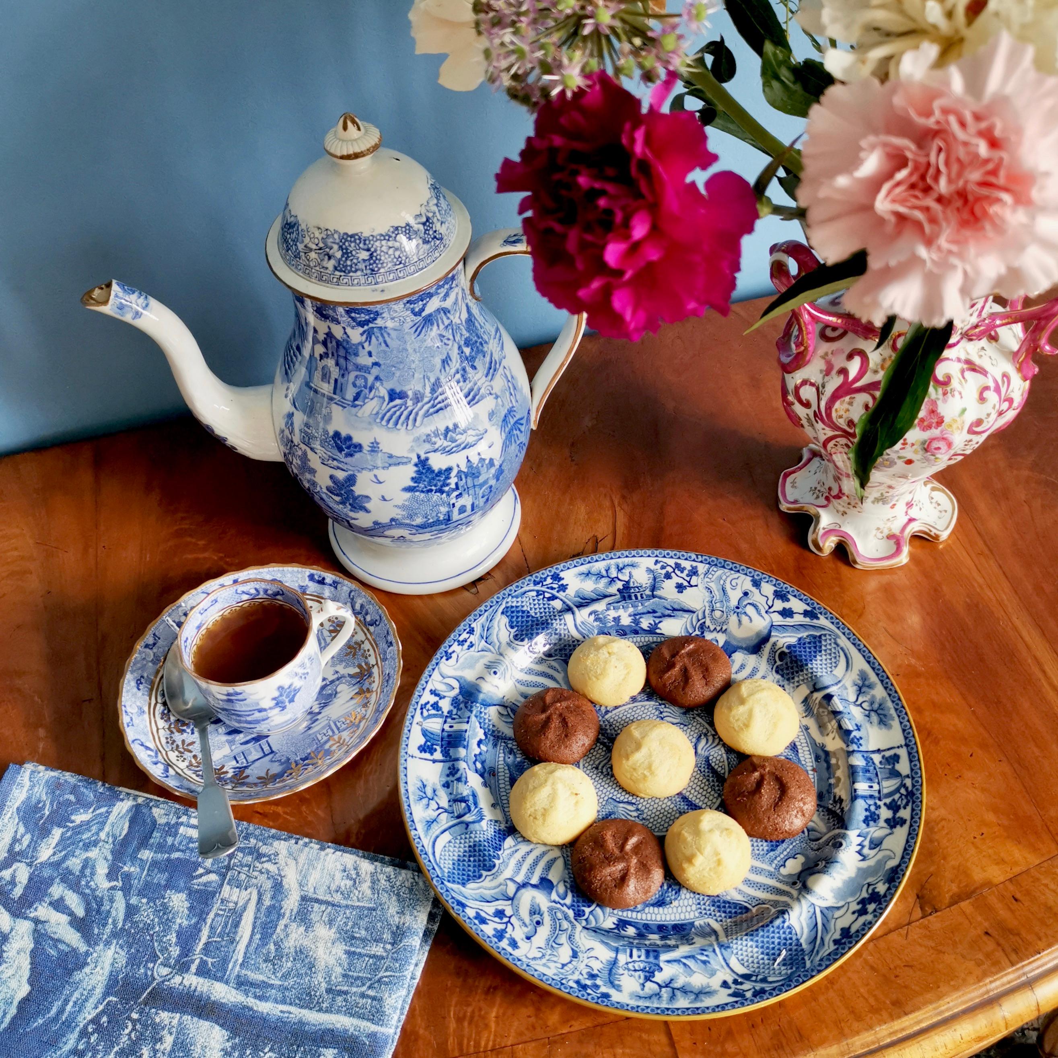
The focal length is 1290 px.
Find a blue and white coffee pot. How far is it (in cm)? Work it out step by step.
Position in the image: (382, 367)
Opposite edges: (327, 134), (454, 583)
Span in pixels = √((454 − 327)² + (583 − 134)²) = 467 px
Physical span ≈ 22.5 cm
Distance from the camera = focal length × physical span ÷ span in pixels = 1290 × 22.5 ÷ 467 = 62.2 cm
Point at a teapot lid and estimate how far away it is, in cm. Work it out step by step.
Position in the image: (365, 222)
Opposite edges: (268, 235), (464, 214)
Span in pixels = √((464 − 268)² + (235 − 214)²) = 197 px
Physical span ≈ 8.9 cm
Distance from the camera = focal length × physical span ÷ span in pixels = 1290 × 8.9 ÷ 197 = 58.3 cm
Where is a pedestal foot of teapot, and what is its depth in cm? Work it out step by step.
Position in the image: (433, 558)
Opposite edges: (346, 568), (517, 532)
Span in pixels = √((517 − 346)² + (568 − 532)²) = 175 px
Physical span ≈ 9.6 cm
Distance from the camera = focal length × physical span ÷ span in pixels = 1290 × 9.6 ÷ 175 = 70.8 cm
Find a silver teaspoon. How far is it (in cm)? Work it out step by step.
Position in the image: (210, 793)
Opposite edges: (175, 644), (223, 854)
Span in pixels = √((223 − 175)² + (854 − 644)²) = 215 px
Physical span ≈ 10.3 cm
Distance from the camera = focal length × physical span ÷ span in pixels = 1290 × 10.3 ÷ 215 = 61.8 cm
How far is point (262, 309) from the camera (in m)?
0.780
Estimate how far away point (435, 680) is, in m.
0.645
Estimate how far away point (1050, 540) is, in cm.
69.8
